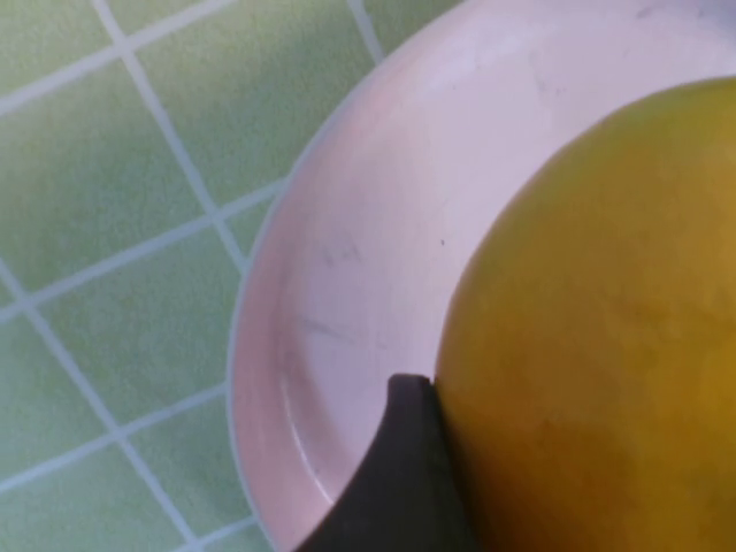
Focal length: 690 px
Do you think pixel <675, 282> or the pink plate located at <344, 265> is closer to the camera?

pixel <675, 282>

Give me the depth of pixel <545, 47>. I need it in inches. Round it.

6 inches

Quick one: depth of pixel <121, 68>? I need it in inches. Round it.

6 inches

